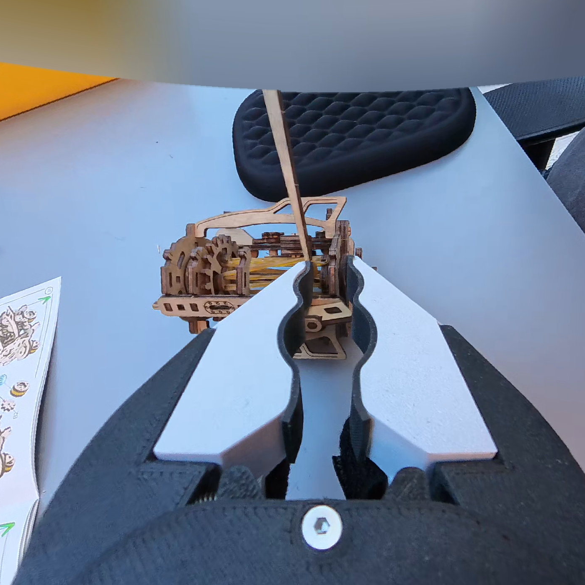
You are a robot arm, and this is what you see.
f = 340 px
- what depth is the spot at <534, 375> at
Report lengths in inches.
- 6.2 in
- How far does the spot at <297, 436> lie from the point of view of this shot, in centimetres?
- 7.9 cm
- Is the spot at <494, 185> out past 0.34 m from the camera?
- nope
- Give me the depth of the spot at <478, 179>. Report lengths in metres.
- 0.216 m
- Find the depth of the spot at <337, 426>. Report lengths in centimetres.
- 17.7 cm
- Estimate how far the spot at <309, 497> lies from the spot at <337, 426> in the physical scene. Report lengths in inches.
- 1.4 in
